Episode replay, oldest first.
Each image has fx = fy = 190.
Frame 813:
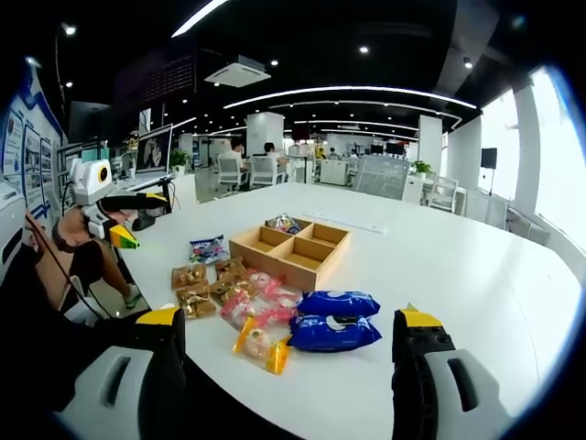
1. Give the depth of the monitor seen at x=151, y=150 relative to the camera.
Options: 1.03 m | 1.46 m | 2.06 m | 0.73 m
0.73 m
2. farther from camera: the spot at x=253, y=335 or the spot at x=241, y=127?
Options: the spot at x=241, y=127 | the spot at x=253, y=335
the spot at x=241, y=127
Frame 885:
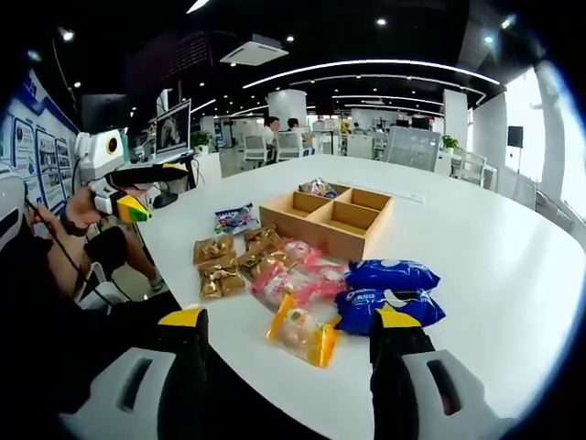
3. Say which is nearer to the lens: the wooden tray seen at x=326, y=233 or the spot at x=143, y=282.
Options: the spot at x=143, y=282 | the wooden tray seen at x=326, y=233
the wooden tray seen at x=326, y=233
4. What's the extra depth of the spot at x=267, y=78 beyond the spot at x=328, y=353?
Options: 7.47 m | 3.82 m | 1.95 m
3.82 m
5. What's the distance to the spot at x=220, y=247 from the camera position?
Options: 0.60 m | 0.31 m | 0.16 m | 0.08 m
0.31 m
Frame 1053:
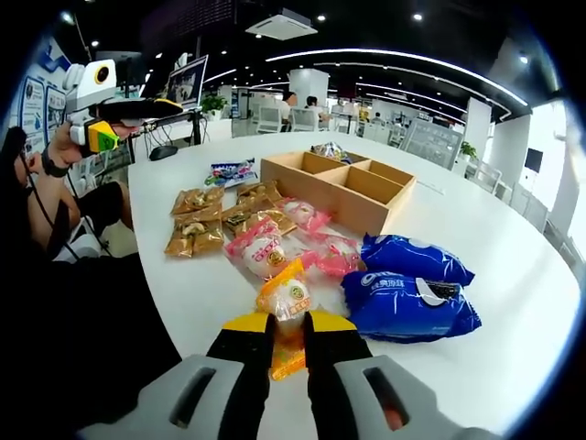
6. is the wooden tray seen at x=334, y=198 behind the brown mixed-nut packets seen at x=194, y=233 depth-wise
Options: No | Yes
Yes
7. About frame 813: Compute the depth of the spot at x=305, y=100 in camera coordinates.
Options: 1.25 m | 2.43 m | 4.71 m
4.71 m
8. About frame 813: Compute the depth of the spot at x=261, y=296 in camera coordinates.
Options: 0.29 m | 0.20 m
0.29 m
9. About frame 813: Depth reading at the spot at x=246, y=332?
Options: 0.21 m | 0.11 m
0.21 m
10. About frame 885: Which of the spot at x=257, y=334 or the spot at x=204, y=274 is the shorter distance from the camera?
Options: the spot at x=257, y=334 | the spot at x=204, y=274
the spot at x=257, y=334
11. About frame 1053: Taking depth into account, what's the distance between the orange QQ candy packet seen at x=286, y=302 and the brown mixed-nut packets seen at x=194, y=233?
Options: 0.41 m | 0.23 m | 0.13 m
0.13 m
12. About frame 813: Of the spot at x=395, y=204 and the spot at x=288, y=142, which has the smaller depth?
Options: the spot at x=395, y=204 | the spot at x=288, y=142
the spot at x=395, y=204
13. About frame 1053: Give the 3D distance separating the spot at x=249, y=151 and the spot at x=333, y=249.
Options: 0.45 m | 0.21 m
0.45 m
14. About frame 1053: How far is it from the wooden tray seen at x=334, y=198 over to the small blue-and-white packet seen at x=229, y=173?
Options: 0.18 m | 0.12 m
0.18 m
